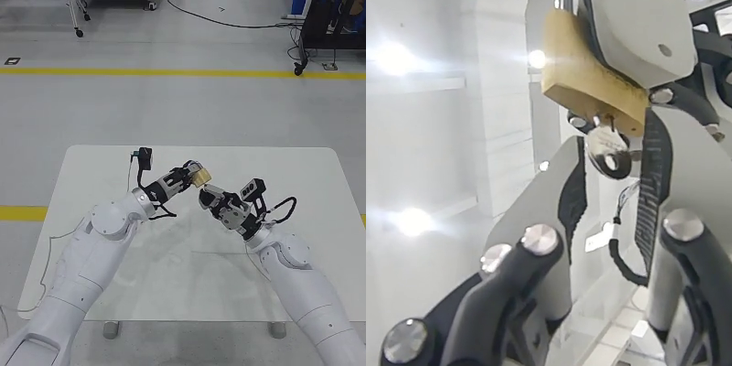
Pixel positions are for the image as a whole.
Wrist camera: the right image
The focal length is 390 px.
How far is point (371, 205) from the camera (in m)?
3.266
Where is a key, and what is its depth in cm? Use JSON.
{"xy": [608, 151], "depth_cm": 15.6}
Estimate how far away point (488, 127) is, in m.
4.137
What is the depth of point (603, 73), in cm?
15.4
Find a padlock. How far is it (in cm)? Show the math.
Location: (586, 70)
Opposite edges: (543, 36), (633, 134)
Apparent span = sqrt((633 - 543)^2 + (134 - 36)^2) = 133 px
Real span ≈ 5.4 cm
Distance from the camera = focal length * real span / apparent span = 390 * 5.4 / 133 = 15.8 cm
